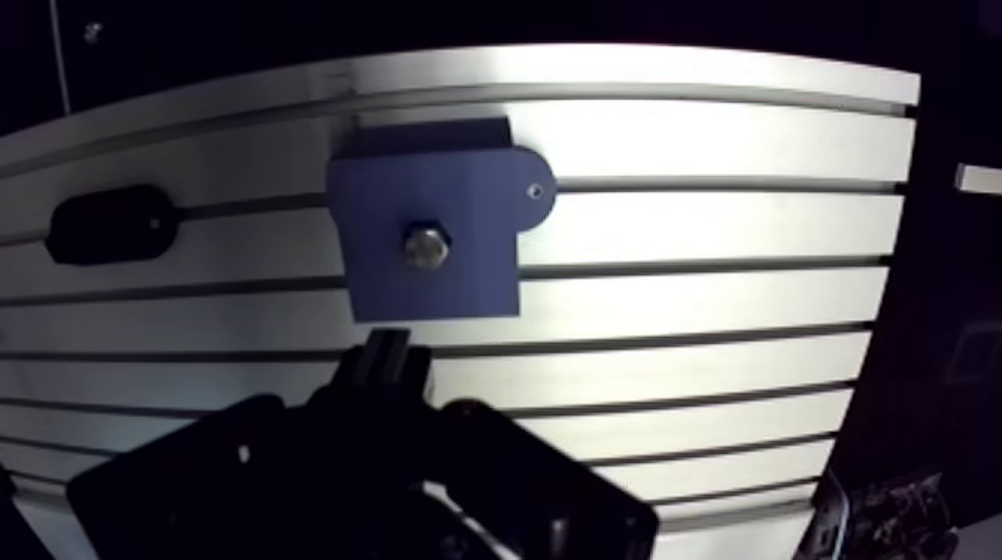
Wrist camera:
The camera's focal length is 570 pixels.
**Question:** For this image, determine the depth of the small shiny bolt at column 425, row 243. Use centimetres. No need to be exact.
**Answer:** 23 cm

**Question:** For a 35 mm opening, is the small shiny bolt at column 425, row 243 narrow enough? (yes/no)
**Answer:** Yes

